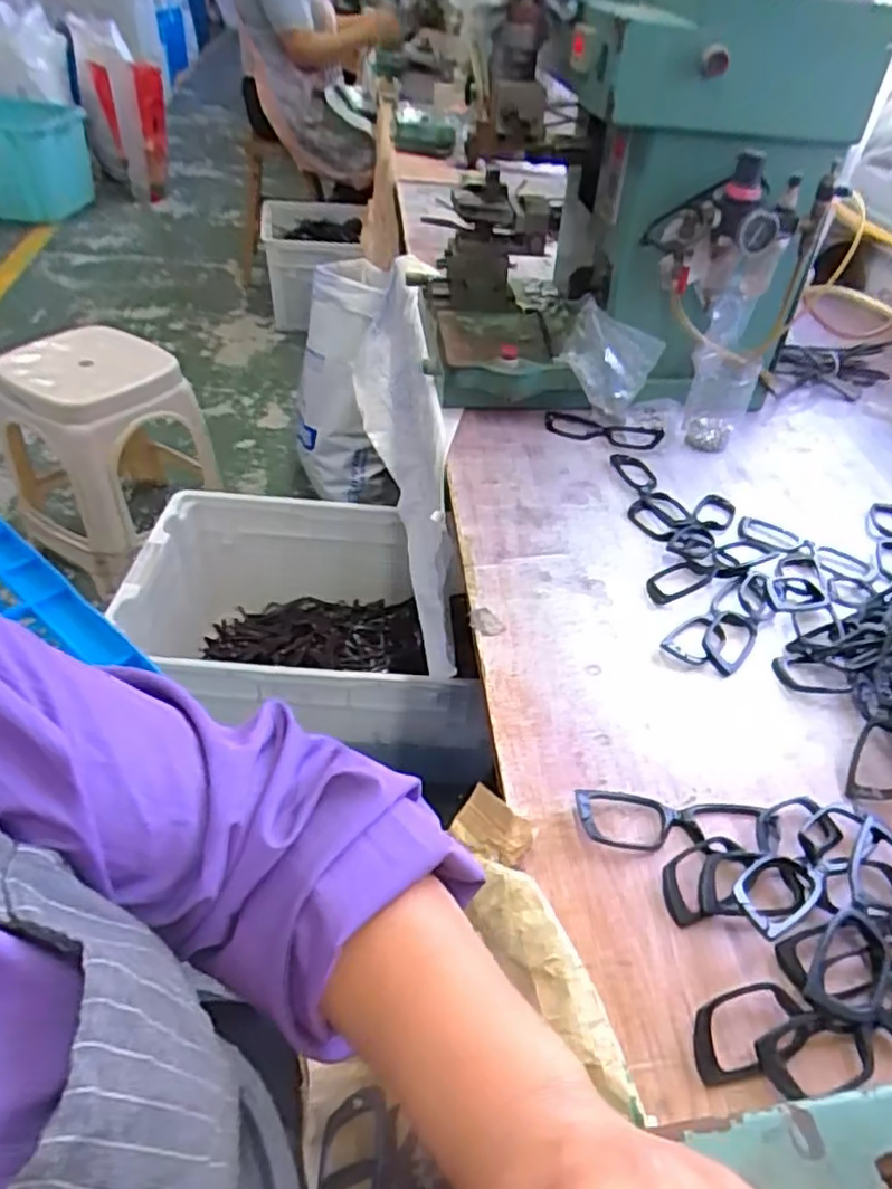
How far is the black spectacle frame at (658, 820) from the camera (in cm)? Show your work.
Endpoints: (575, 814), (777, 834)
Physical span ≈ 13.7 cm
Span in pixels = sqrt((777 - 575)^2 + (834 - 814)^2) = 203 px
Focal length ≈ 740 px
Distance = focal length * physical span / span in pixels = 740 * 13.7 / 203 = 49.9 cm
